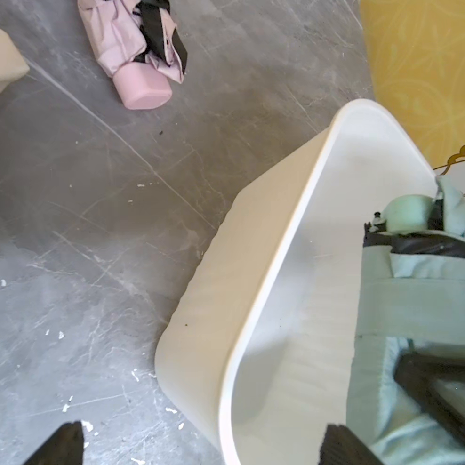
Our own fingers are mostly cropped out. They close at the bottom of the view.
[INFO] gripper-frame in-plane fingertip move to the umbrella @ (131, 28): 5.0 cm left, then 12.9 cm up.
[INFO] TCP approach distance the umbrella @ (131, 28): 22.5 cm.
